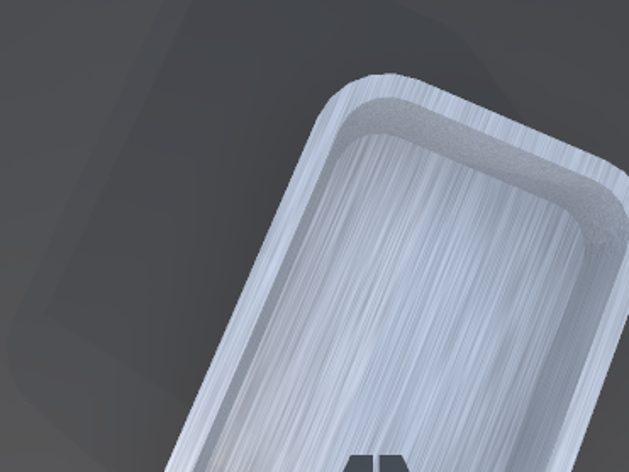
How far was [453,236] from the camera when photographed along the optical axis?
0.233 m

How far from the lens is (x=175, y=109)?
245mm

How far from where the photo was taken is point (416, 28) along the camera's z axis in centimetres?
24.9

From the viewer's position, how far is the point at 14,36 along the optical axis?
251 mm

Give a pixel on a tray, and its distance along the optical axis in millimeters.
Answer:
[406, 348], 227 millimeters

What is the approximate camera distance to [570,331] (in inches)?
8.37
